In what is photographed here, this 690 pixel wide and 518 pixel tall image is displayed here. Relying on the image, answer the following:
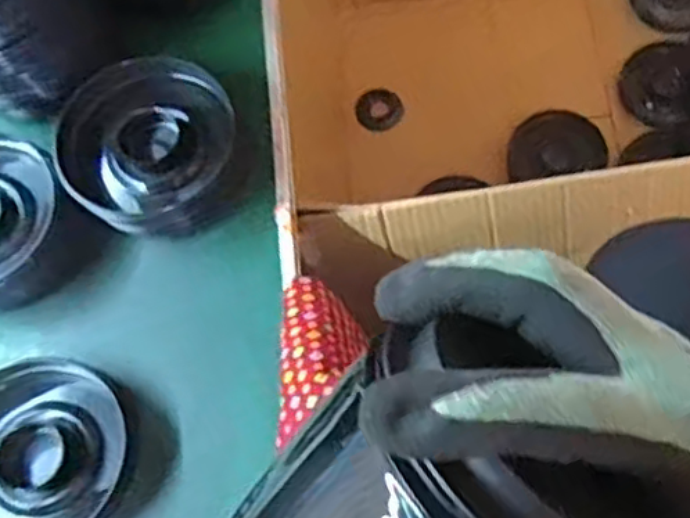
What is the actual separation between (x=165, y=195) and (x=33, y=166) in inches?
3.67

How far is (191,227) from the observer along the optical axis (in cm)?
63.2

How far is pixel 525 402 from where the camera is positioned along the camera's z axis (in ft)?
0.608

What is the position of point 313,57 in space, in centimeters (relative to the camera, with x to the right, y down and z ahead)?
(-3.3, -26.0, 104.8)

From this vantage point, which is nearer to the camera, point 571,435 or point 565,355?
point 571,435

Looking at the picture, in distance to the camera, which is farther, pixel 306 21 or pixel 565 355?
pixel 306 21

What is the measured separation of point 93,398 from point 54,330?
0.235ft

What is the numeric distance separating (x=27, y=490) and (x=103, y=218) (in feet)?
0.608

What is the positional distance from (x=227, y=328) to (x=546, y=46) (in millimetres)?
681

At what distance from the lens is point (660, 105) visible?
96.9 centimetres

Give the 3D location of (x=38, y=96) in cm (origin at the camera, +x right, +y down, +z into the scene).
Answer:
(-22.2, -12.4, 66.3)

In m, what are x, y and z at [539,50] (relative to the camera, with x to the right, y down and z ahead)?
(0.272, -0.293, 1.070)

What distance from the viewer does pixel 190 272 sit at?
2.050 feet

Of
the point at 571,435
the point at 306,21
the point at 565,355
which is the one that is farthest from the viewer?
the point at 306,21

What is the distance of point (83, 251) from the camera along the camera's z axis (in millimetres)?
628

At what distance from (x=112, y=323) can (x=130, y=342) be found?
0.87 inches

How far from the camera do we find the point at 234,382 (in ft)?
1.950

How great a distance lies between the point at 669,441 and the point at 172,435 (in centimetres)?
43.6

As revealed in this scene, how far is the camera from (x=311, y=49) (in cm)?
104.8

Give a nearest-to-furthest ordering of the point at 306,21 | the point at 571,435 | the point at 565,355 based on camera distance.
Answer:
the point at 571,435 < the point at 565,355 < the point at 306,21

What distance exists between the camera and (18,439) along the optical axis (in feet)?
1.876

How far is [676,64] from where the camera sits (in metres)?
0.962
